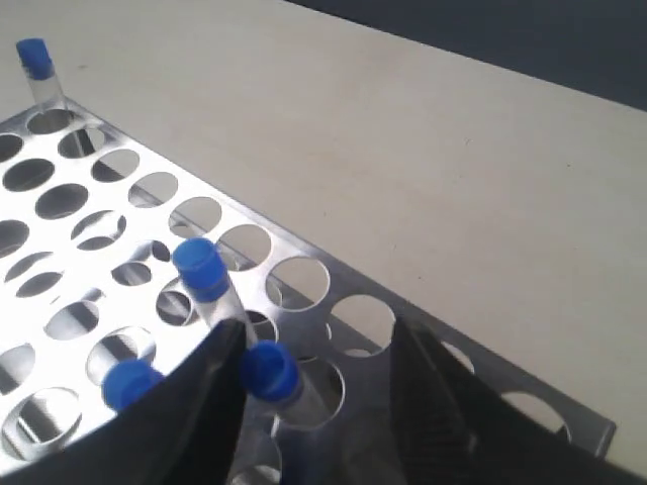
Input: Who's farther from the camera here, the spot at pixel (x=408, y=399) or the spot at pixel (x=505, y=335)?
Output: spot at pixel (x=505, y=335)
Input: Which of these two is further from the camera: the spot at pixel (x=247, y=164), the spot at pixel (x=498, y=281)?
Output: spot at pixel (x=247, y=164)
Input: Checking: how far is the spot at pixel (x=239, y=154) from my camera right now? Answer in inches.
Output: 13.7
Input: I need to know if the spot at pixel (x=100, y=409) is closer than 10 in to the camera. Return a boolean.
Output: True
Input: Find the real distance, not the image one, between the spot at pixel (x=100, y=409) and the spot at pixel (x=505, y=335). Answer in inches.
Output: 7.2
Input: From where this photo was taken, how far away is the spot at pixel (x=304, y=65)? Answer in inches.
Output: 16.6
